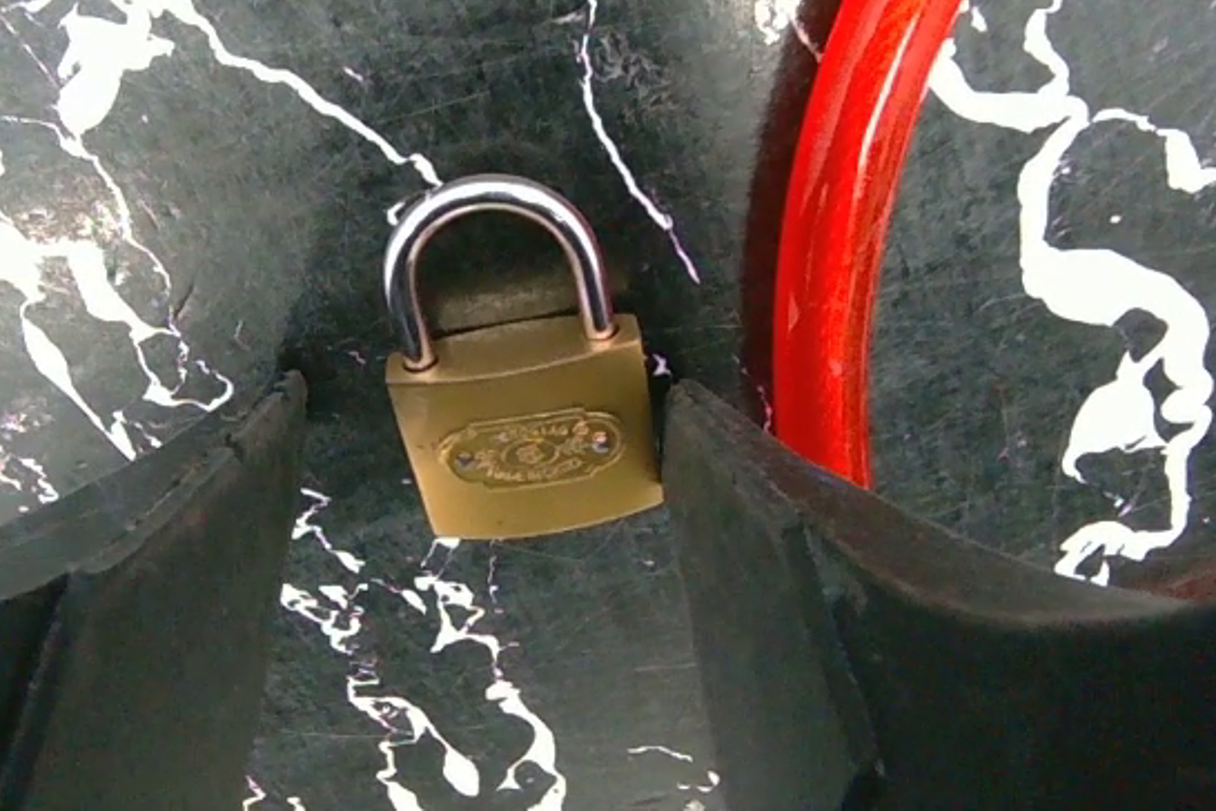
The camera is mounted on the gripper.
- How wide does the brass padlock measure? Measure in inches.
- 1.4 inches
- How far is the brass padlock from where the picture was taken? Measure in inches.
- 5.5 inches
